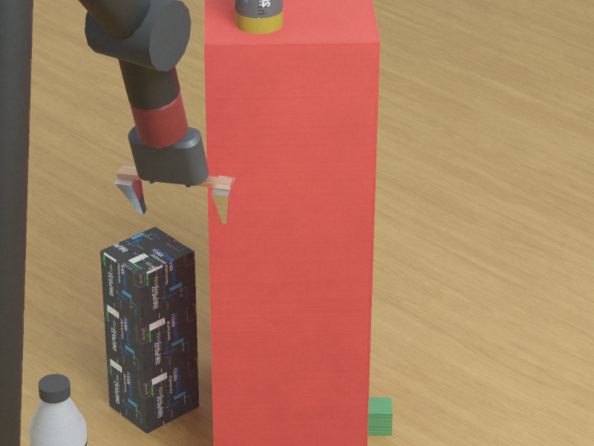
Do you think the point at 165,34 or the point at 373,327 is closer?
the point at 165,34

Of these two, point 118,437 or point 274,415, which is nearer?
point 274,415

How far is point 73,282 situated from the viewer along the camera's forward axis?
217.5 cm

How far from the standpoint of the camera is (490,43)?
2.745m

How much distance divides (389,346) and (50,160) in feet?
2.007

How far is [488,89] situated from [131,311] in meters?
0.923

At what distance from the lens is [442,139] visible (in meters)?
2.486

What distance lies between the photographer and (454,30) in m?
2.783

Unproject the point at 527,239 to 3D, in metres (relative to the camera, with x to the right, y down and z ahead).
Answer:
(0.288, 0.021, 2.264)

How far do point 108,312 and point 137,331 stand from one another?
51 millimetres

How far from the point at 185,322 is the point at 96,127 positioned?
67.7cm

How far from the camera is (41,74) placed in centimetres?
264.8

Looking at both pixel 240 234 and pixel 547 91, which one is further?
pixel 547 91

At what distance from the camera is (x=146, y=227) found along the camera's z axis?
228.6 centimetres

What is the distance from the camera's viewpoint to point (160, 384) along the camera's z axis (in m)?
1.909

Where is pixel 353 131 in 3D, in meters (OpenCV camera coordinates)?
(0.051, -0.082, 1.637)

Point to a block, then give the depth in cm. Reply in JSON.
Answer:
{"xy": [380, 416], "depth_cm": 191.2}

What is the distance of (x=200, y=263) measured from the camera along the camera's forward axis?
221.4 cm
